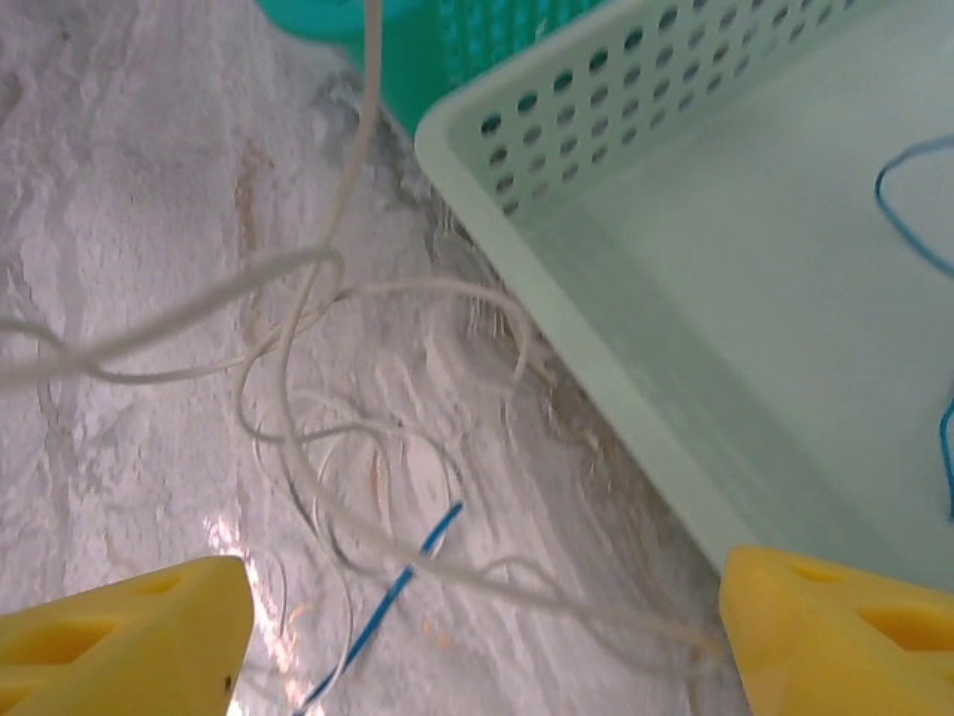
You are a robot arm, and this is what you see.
From the viewpoint of someone looking back toward the camera, is the pale green basket located at (x=661, y=172) on their left or right? Answer: Left
Going by the picture, should the pale green basket located at (x=661, y=172) be shifted left or right to make it less off-centre? Answer: Left
